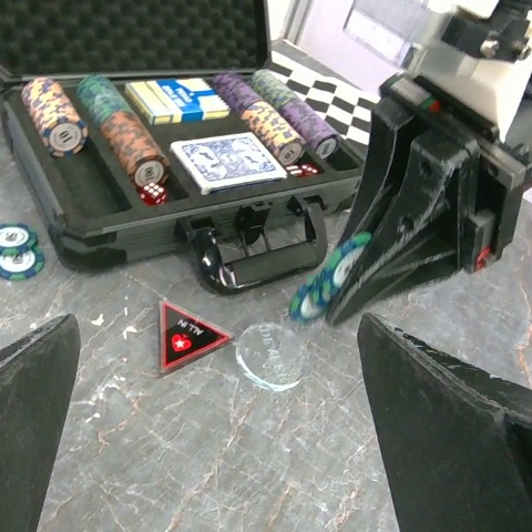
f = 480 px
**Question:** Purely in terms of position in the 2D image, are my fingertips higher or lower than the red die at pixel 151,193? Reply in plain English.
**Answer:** The fingertips are lower in the 2D image.

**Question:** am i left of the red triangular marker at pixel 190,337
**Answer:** no

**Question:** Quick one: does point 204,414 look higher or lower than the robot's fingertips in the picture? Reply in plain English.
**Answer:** In the picture, point 204,414 appears lower than the robot's fingertips.

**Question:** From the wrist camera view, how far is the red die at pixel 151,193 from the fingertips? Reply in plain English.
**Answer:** Roughly 0.272 m.

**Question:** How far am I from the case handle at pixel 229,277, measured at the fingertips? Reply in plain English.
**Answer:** About 0.248 m from the case handle at pixel 229,277.

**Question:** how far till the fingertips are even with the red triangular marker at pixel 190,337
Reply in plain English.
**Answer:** 0.110 m or so.

